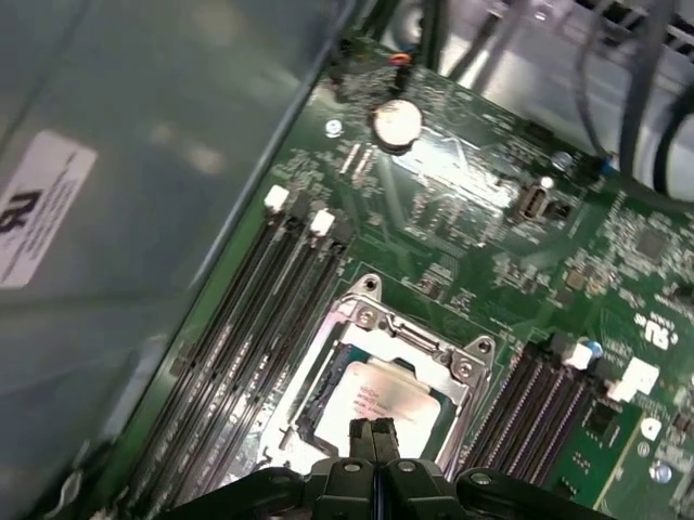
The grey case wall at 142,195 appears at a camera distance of 11 cm.
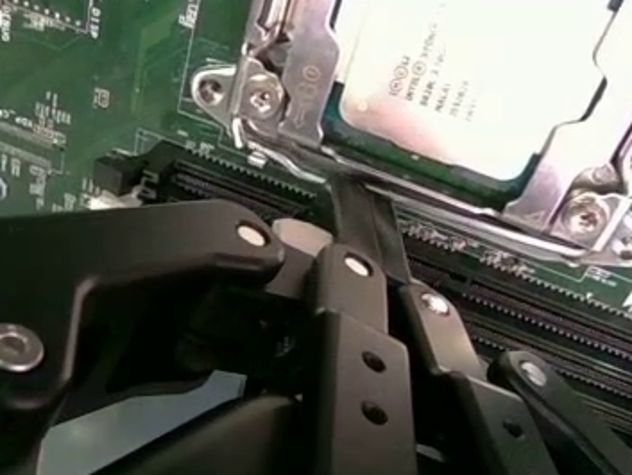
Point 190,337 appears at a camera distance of 11 cm.
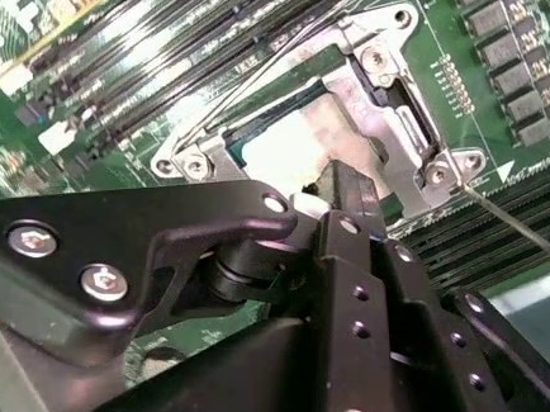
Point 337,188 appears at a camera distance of 15 cm.
